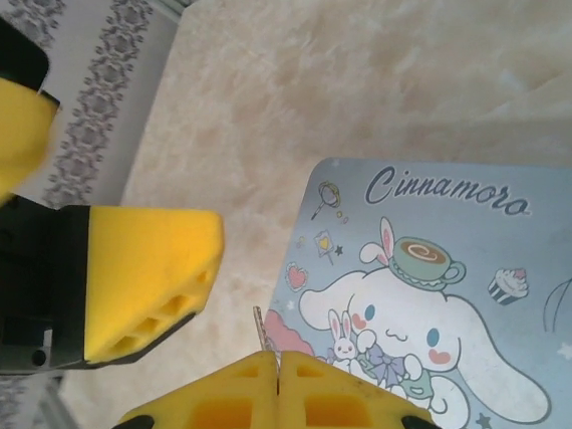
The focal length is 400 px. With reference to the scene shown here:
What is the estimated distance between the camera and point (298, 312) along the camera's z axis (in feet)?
0.77

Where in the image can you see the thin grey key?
[260,331]

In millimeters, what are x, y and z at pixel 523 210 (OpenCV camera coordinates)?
(99, -2, 166)

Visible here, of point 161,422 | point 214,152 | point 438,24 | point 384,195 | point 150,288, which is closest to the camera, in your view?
point 161,422

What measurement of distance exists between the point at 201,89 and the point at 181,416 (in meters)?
0.57

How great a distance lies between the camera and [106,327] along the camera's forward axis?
12.8 centimetres

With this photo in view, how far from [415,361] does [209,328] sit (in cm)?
27.3

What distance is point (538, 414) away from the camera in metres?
0.14

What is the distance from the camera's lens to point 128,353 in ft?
0.45

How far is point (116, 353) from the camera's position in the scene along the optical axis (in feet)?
0.44

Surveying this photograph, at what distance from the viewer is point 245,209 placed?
42.4 cm

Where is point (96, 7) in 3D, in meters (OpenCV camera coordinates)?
(-0.329, -0.359, 0.679)

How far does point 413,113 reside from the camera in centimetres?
31.1

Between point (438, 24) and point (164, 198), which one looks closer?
point (438, 24)

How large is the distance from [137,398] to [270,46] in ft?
1.52

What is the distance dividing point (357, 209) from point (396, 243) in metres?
0.03

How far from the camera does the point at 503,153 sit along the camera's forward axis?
25.5 centimetres
